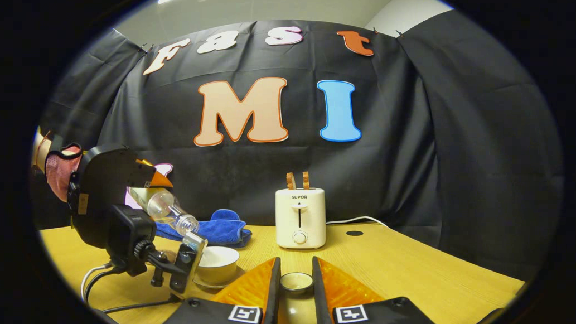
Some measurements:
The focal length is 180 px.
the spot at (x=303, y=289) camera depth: 0.10 metres
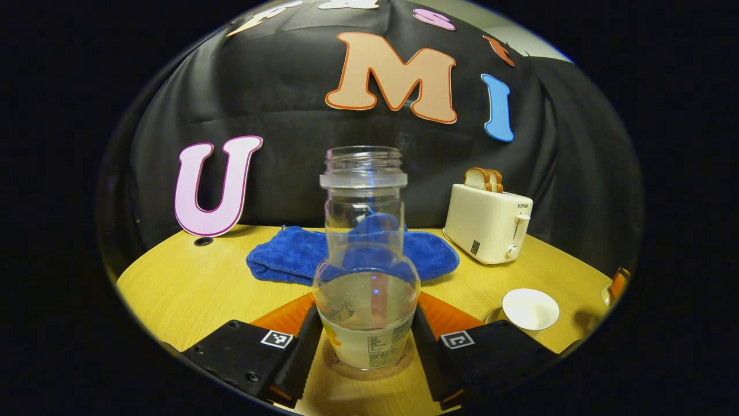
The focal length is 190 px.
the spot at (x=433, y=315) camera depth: 0.09 metres
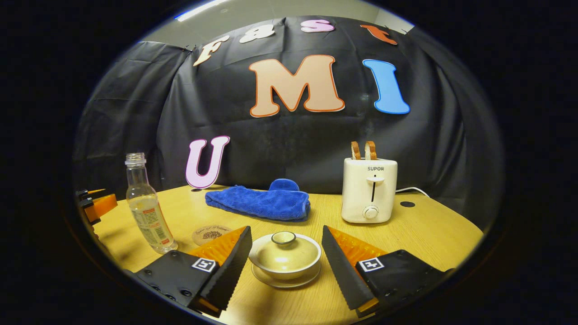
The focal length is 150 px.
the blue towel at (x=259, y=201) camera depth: 0.41 metres
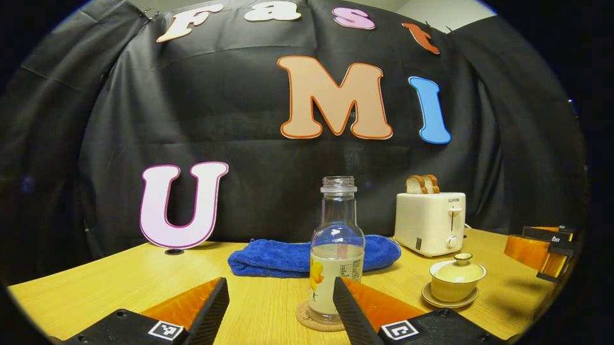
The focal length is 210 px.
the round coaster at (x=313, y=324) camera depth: 0.19 metres
